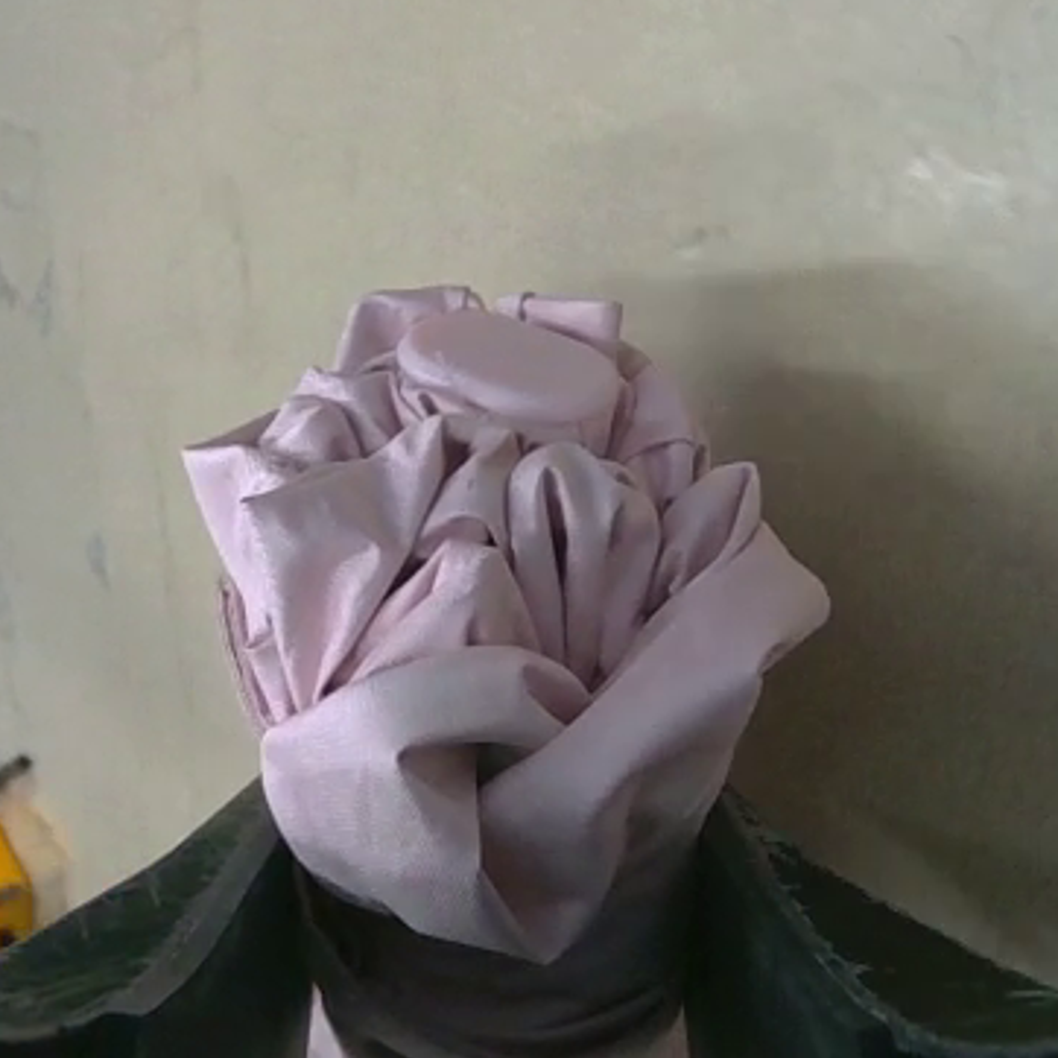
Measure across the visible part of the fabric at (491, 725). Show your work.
True size: about 4.1 cm
Endpoints: (265, 768), (762, 674)
Size in pixels = sqrt((762 - 265)^2 + (768 - 674)^2) = 506 px
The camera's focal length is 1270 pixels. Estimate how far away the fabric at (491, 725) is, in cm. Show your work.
Depth = focal length * true size / size in pixels = 1270 * 4.1 / 506 = 10.3 cm
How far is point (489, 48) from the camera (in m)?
0.182
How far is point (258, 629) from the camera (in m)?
0.113
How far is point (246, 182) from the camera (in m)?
0.245
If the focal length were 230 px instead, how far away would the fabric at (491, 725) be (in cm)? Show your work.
Depth = focal length * true size / size in pixels = 230 * 4.1 / 506 = 1.9 cm
